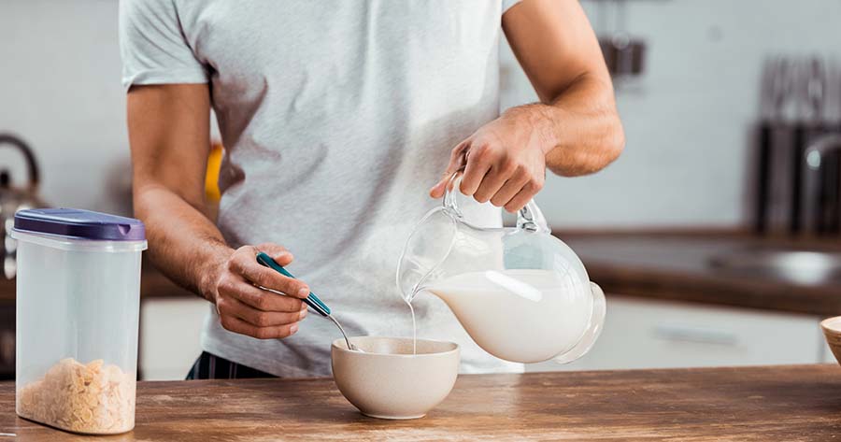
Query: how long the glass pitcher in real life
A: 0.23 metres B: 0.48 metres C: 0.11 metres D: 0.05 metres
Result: A
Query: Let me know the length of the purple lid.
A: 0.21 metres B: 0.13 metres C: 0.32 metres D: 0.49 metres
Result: B
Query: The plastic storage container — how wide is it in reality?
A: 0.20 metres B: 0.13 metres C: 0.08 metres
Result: B
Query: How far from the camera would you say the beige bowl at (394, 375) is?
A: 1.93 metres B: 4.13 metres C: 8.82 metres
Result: A
